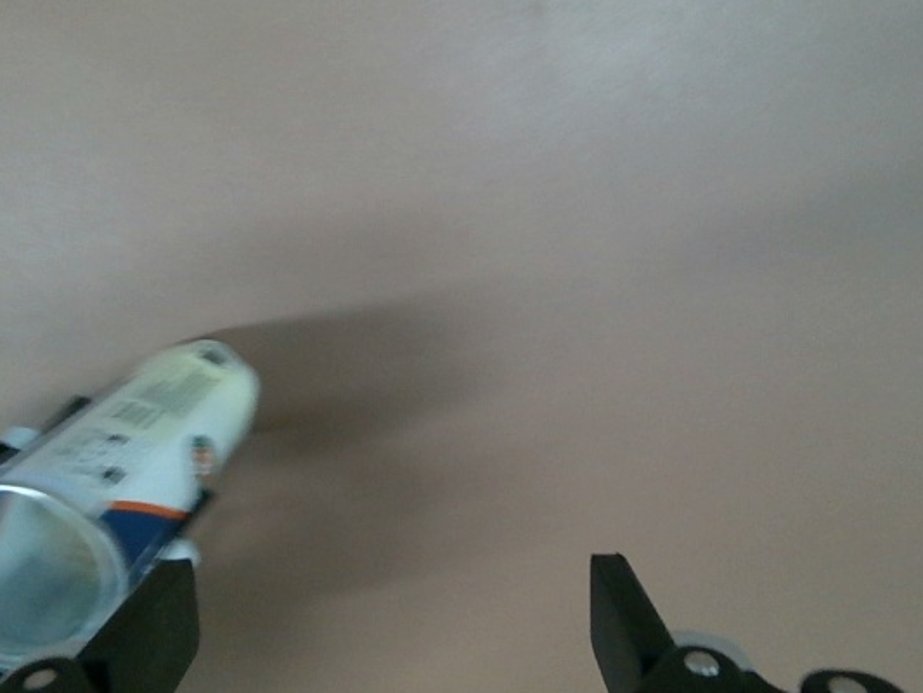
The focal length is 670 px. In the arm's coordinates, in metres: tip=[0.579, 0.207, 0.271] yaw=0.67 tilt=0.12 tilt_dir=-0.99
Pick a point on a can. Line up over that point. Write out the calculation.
Can: at (85, 484)
Spot straight below the gripper: (421, 315)
Offset right in the picture ≈ -0.122 m
Offset up in the picture ≈ -0.020 m
Picture right, in the arm's axes = (cos(yaw), sin(yaw)) = (cos(0.67), sin(0.67)) = (0.784, 0.621)
Picture up, in the arm's axes = (-sin(yaw), cos(yaw)) = (-0.621, 0.784)
Move = offset right × picture right + offset up × picture up = -0.122 × (0.784, 0.621) + (-0.020) × (-0.621, 0.784) = (-0.083, -0.091) m
Goal = tip + move = (0.579, 0.207) + (-0.083, -0.091) = (0.496, 0.116) m
Length of the move = √((-0.083)² + (-0.091)²) = 0.123 m
Lined up before moving (within 0.02 m)? 0.123 ≥ 0.02, so no
